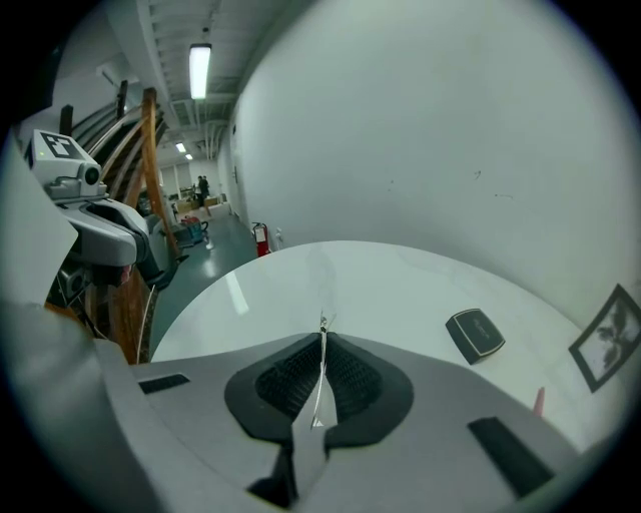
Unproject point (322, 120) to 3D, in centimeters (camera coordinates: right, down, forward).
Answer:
(-1.7, -64.3, 55.9)

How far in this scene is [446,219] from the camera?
1.142 feet

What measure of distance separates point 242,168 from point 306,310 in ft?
8.160

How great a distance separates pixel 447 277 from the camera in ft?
0.845

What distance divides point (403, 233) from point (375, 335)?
404 millimetres

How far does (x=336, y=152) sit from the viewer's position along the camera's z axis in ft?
1.867

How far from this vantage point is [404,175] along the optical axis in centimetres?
40.1

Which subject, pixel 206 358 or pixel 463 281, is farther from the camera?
pixel 463 281

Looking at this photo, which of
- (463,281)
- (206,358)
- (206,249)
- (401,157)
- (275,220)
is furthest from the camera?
(206,249)

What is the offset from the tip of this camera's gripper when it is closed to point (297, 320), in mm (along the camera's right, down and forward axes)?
(-27, 23, 72)

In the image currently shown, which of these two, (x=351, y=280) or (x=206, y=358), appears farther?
(x=351, y=280)

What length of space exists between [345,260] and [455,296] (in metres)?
0.216

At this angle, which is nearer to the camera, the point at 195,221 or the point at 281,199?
the point at 281,199

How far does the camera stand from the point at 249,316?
17.8cm

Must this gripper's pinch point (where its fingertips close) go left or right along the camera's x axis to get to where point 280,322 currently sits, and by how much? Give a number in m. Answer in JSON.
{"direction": "left", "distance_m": 0.048}

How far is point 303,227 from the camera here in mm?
964

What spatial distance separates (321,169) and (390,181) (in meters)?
0.377

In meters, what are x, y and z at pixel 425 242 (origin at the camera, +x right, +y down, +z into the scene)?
(0.305, -0.049, 0.415)

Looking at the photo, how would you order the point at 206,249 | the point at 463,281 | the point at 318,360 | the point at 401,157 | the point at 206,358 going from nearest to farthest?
the point at 318,360, the point at 206,358, the point at 463,281, the point at 401,157, the point at 206,249

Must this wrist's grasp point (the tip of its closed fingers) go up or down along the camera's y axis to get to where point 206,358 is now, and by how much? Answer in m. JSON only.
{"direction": "down", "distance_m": 0.059}

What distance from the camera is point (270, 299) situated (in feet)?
0.675

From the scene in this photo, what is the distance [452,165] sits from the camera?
28.7 centimetres

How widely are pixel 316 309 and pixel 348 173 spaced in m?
0.561

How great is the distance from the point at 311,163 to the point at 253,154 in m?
1.170

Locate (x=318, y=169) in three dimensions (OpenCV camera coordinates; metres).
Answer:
(-0.033, -0.442, 0.686)

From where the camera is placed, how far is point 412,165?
14.58 inches

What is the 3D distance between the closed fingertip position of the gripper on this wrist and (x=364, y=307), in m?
0.111
